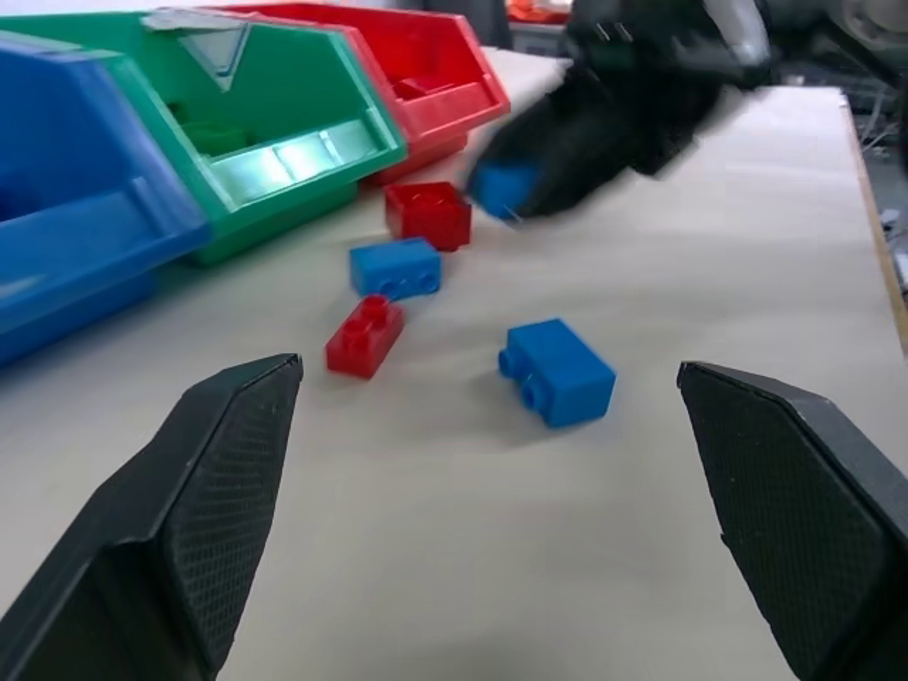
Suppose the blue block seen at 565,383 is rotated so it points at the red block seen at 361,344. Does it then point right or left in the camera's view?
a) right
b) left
b) left
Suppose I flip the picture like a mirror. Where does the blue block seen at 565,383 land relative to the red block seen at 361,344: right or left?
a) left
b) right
a) left
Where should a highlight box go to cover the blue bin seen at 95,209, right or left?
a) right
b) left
b) left
